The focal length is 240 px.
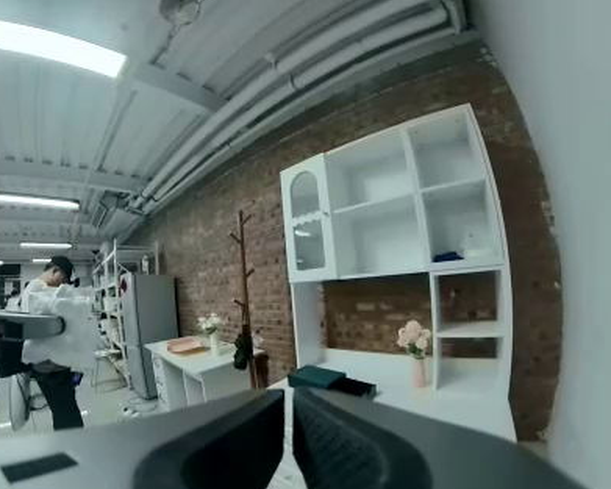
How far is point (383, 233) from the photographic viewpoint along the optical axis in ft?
4.069

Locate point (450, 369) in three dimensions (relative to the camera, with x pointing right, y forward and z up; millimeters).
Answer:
(703, 945, -571)

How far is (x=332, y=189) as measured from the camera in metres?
1.204

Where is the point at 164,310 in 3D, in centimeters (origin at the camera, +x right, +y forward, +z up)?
(-171.6, 252.6, -77.5)

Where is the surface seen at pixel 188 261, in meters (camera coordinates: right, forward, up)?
(-1.376, 2.588, -0.182)

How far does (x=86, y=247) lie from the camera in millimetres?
4127

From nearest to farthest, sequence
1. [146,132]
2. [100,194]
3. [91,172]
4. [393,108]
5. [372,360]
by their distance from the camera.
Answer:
[372,360]
[393,108]
[146,132]
[91,172]
[100,194]

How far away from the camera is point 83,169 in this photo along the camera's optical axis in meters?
2.385

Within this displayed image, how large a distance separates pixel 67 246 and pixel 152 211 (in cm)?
269.8

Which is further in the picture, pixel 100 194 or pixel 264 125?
pixel 100 194

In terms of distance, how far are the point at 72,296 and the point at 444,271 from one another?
105.7 cm

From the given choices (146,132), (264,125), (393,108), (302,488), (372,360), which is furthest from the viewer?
(146,132)

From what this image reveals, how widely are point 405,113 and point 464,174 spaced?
0.532 meters

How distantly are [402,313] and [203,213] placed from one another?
216.1cm

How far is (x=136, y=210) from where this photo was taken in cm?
303.8

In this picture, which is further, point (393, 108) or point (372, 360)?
point (393, 108)

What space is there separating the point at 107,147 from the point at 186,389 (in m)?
2.748

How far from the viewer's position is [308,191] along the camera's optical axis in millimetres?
1249

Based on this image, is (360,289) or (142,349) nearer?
(360,289)

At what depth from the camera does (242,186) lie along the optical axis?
207.6cm

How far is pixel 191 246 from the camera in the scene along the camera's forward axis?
2566mm

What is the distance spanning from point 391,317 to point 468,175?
2.708ft

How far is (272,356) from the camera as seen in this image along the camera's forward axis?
1.719 meters
